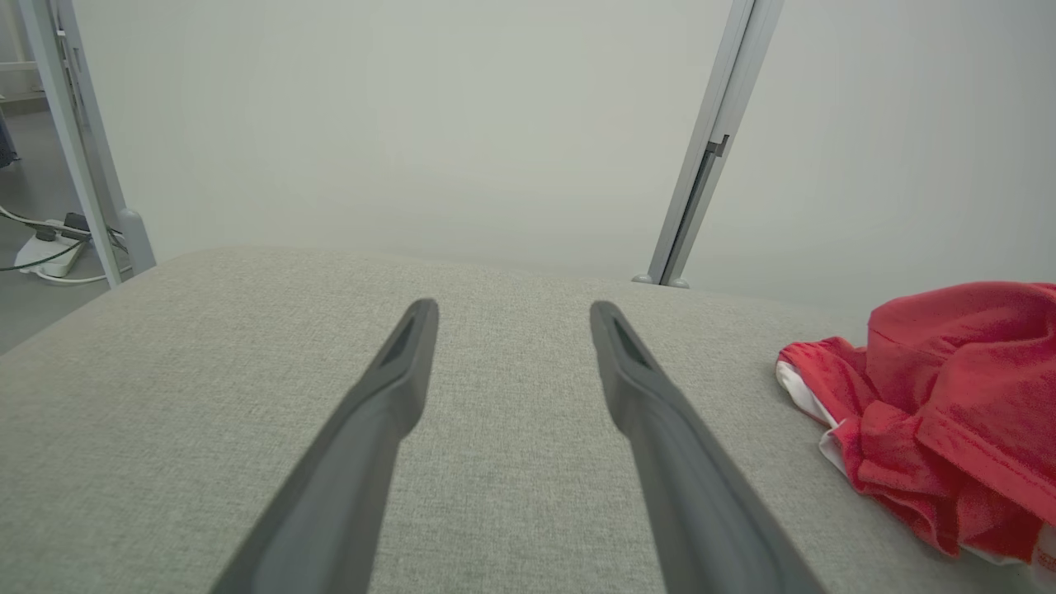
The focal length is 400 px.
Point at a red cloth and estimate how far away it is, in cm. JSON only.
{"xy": [940, 394], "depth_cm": 19.6}
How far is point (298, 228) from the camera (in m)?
0.736
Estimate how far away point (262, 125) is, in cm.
64.9
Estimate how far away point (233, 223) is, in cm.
73.6
